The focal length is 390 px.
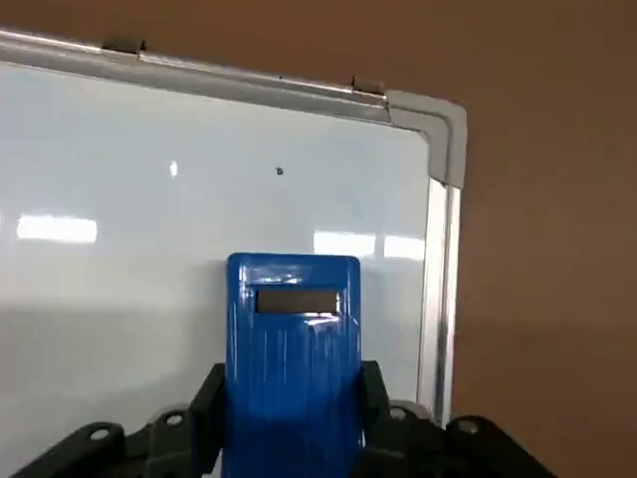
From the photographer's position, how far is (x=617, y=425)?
8.23 inches

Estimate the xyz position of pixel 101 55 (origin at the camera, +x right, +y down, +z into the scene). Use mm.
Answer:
(-100, -85, 174)

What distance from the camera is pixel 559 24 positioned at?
234 millimetres

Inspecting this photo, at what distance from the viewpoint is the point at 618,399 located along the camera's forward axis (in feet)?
0.692

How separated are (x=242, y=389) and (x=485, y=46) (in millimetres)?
226

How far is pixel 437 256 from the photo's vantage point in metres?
0.191

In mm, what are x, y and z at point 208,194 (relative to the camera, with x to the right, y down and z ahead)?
(-52, -21, 178)

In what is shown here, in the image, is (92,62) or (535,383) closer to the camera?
(92,62)

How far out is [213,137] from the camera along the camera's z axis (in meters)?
0.181

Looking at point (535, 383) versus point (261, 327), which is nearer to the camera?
point (261, 327)

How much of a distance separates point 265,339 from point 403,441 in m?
0.058

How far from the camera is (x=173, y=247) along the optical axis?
0.173 m

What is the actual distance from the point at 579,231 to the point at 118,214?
0.244 m

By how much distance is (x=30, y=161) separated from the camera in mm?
167

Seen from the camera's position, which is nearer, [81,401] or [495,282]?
[81,401]

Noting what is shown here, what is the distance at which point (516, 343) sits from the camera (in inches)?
8.08

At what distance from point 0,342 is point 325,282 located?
0.138m
